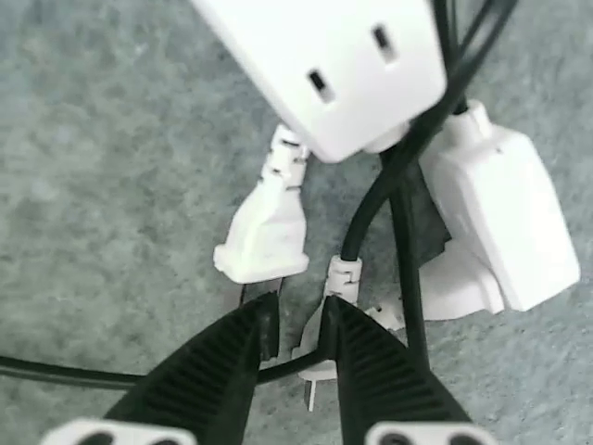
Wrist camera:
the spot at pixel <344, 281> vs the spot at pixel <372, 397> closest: The spot at pixel <372, 397>.
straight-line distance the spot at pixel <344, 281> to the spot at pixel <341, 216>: 2.1 centimetres.
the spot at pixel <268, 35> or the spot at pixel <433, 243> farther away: The spot at pixel <433, 243>.
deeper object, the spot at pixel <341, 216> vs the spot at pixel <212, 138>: The spot at pixel <341, 216>.
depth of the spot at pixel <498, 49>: 11.5 centimetres.
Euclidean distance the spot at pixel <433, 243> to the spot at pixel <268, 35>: 9.8 centimetres.
